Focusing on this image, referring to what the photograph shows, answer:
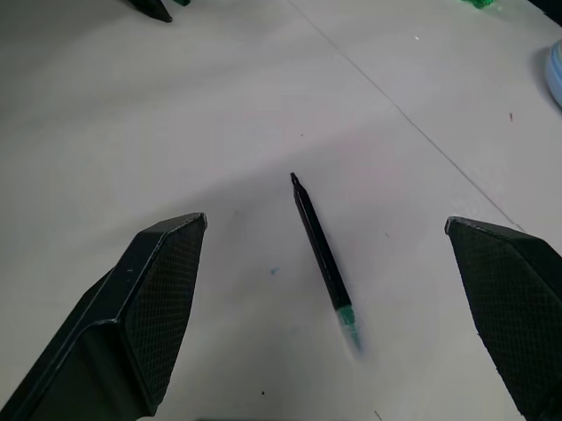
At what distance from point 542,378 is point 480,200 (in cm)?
28.3

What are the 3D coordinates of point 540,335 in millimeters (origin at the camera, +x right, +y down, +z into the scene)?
(48, 23, 65)

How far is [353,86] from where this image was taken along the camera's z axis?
14.15 inches

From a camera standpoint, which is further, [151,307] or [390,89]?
[390,89]

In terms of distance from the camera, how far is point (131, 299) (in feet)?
0.198

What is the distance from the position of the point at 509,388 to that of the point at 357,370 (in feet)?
0.448

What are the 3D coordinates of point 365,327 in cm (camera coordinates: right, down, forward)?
(5.2, 7.2, 21.5)

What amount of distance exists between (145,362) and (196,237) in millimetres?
36

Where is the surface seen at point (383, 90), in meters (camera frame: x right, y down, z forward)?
(0.108, -0.126, 0.368)

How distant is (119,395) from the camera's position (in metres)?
0.062

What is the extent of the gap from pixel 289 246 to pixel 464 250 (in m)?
0.150

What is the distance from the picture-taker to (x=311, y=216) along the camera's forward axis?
249 mm

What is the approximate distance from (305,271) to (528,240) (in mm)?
163

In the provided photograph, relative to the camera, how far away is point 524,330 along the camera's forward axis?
0.069 metres

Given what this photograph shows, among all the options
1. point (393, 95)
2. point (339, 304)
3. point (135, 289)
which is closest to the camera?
point (135, 289)

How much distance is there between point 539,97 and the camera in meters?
0.424

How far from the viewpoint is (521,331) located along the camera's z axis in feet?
0.230

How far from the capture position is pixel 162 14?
333 mm

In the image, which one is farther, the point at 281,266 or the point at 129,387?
the point at 281,266

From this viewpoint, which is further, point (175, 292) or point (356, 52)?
point (356, 52)

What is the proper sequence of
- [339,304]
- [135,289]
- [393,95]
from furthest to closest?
[393,95] → [339,304] → [135,289]

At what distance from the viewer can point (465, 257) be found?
9.3 cm

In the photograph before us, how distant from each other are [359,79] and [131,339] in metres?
0.365
